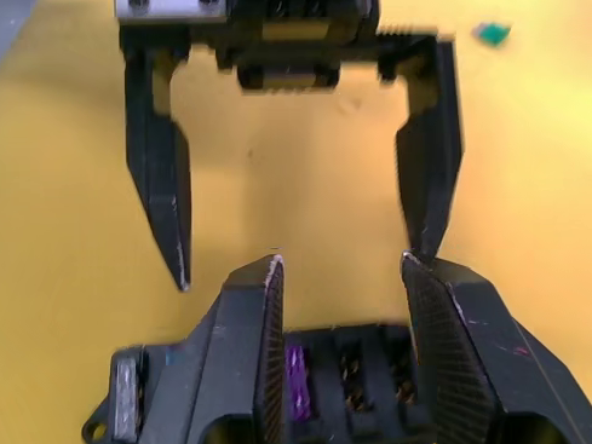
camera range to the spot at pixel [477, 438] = 6.2 cm.
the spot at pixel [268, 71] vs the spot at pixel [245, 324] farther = The spot at pixel [268, 71].
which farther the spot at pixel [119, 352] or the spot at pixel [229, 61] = The spot at pixel [229, 61].
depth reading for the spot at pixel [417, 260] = 9.6 cm.
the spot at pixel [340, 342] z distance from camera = 14.5 cm.
